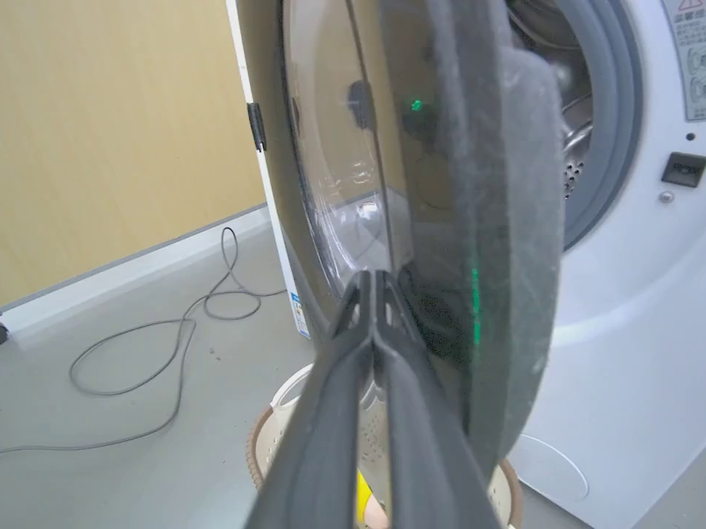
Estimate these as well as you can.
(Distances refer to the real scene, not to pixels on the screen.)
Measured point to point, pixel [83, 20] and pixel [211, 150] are 39.8 cm apart.
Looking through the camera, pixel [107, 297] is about 100.2 cm away.
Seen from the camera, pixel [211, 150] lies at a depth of 107.0 cm.
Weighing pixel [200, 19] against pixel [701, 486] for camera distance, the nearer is pixel [701, 486].
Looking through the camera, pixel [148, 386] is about 72.7 cm away.
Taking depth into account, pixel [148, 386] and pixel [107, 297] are 41.2 cm apart.
